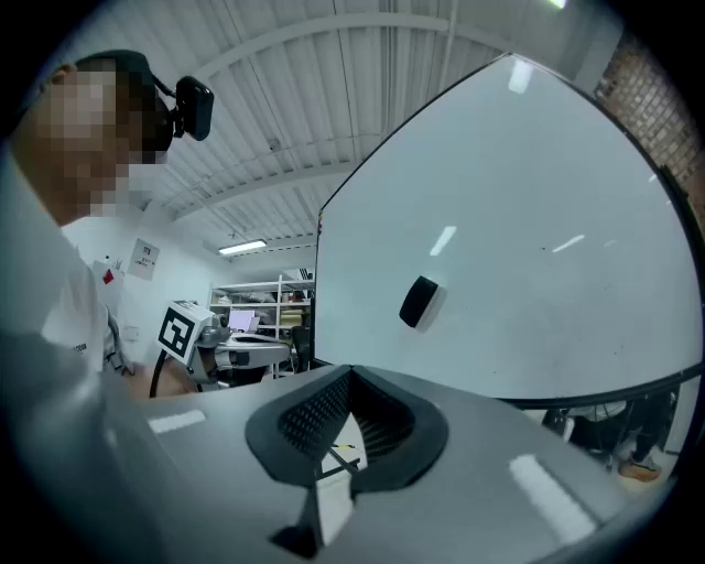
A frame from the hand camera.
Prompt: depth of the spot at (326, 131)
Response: 4.8 ft

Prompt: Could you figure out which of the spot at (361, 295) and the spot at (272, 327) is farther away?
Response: The spot at (272, 327)

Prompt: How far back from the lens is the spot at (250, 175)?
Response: 6.0 ft

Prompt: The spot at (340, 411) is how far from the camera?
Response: 0.3 ft

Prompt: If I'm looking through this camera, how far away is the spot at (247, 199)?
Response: 7.0 ft

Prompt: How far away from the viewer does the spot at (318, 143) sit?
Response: 5.2 ft

